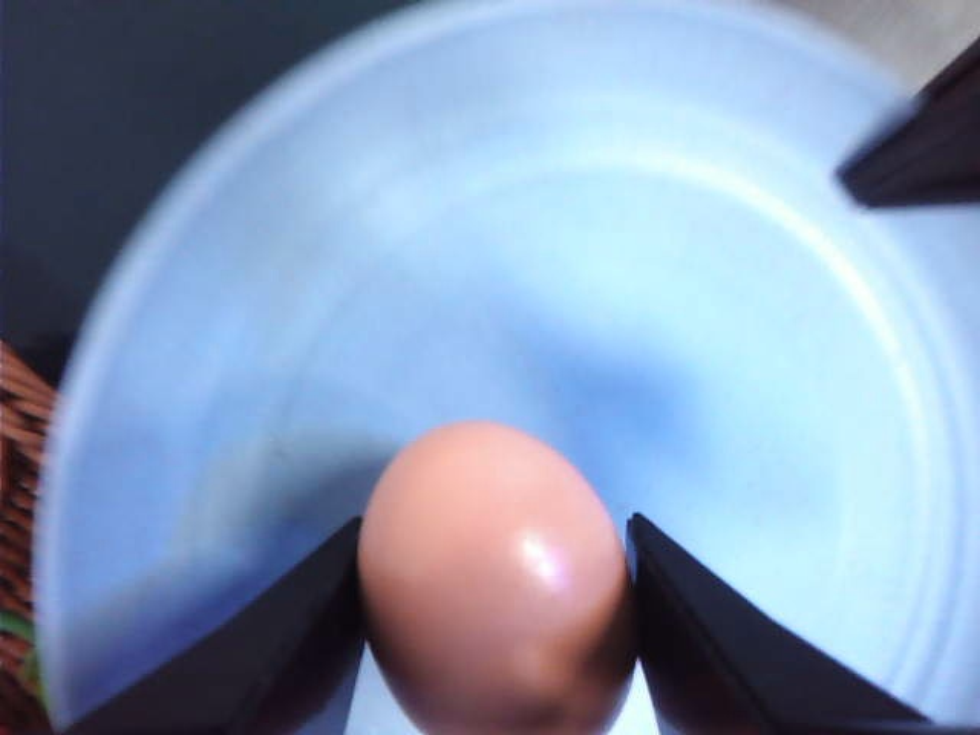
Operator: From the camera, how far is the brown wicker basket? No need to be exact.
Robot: Approx. 6 in.
